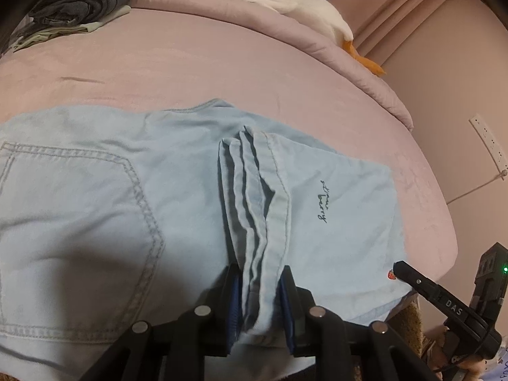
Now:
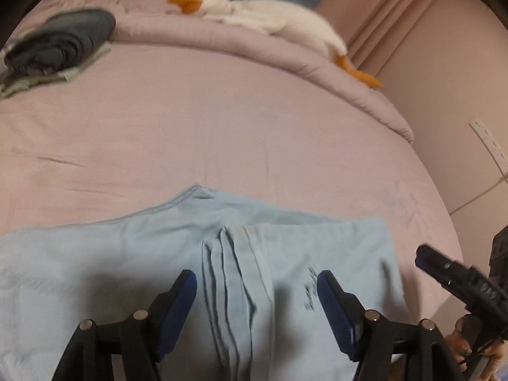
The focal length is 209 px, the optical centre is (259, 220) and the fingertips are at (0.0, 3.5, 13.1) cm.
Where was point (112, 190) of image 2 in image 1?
[133, 98]
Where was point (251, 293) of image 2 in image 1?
[268, 183]
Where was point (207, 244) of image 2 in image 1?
[225, 141]
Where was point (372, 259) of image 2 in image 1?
[377, 196]
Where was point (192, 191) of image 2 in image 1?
[213, 102]
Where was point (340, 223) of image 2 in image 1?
[348, 157]
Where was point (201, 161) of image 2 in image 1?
[218, 90]
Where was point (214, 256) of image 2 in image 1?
[233, 147]
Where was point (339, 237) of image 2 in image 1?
[347, 167]
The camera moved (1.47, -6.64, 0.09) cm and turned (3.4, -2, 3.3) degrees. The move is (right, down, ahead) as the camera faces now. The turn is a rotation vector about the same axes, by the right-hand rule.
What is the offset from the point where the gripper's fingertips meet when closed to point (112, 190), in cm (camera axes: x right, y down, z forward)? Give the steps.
Match in image 1: (133, 98)
Lens distortion: too large to triangulate
Estimated depth ≈ 13.9 cm
Right of the camera ≈ -12.1 cm
Down from the camera ≈ -2.4 cm
Offset = (right, down, depth) - fingertips = (-12.1, -2.4, 13.9) - (0.0, 3.5, 13.1) = (-12.1, -5.9, 0.8) cm
Is that point where the fingertips would close? no
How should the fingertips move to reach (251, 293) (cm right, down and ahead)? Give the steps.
Match in image 1: (268, 183)
Lens distortion: small
Corrected for the turn = (268, 183) rotated by (-3.4, 2, -3.3) degrees = (273, 195)
Disparity in y = 195 - 293 = -98 px
Pixels from centre = 195 - 220 = -25 px
Depth = (focal length * move down - pixels from centre * move ahead) / disparity = (209 * (-6.64) - (-25) * 0.09) / (-98) = (-1387.76 - (-2.25)) / (-98) = -1385.51 / (-98) = 14.1 cm
Right of the camera ≈ -0.5 cm
Down from the camera ≈ 5.2 cm
Offset = (right, down, depth) - fingertips = (-0.5, 5.2, 14.1) - (0.0, 3.5, 13.1) = (-0.5, 1.7, 1.0) cm
Is that point where the fingertips would close? no
